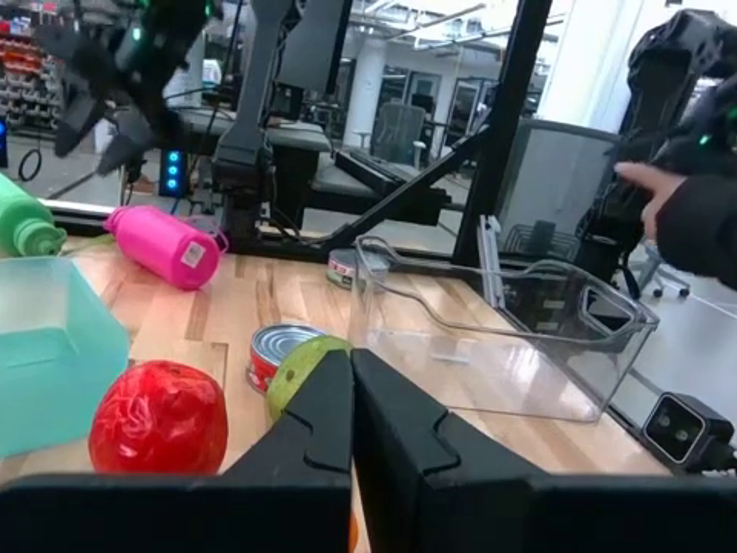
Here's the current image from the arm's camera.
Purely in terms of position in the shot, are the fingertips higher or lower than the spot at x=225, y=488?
higher
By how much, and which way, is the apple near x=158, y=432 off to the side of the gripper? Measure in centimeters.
left: 9.0
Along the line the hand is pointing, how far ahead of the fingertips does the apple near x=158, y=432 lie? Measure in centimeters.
12.8
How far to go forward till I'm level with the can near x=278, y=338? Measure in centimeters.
30.4
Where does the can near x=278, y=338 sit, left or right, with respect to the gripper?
left
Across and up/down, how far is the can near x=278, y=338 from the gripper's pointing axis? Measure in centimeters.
left: 3.5 and down: 14.4
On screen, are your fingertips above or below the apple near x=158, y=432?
above
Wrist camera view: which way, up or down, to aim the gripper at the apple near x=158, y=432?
down
